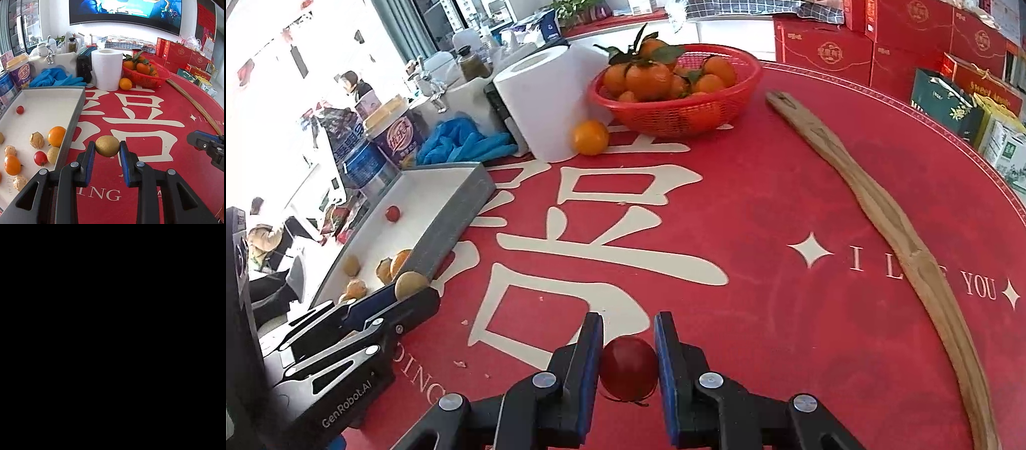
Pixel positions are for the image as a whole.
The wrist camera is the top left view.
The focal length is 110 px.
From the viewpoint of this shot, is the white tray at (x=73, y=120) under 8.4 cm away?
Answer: no
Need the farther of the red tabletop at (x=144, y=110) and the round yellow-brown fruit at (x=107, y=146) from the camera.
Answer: Farther: the red tabletop
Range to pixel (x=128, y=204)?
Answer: I'd say 10.1 cm.
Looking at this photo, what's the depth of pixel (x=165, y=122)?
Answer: Approximately 20.8 cm.
